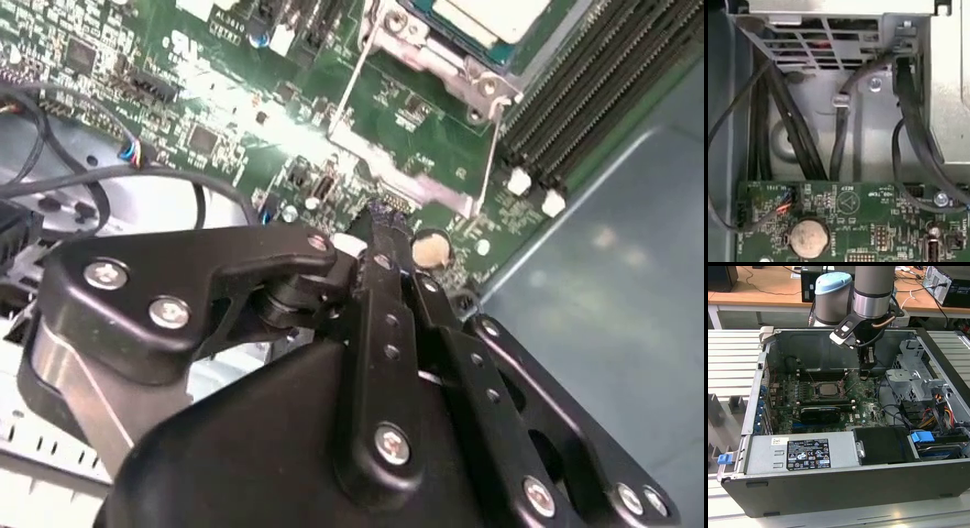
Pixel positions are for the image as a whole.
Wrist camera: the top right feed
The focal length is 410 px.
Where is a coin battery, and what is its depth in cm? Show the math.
Pixel: (806, 239)
Opposite edges: (795, 225), (821, 252)
Apparent size = sqrt((821 - 795)^2 + (252 - 225)^2) = 37 px
Physical size: about 1.9 cm
Depth = focal length * physical size / apparent size = 410 * 1.9 / 37 = 21.1 cm
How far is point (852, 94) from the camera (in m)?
0.239
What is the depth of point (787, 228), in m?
0.216
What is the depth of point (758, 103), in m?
0.236
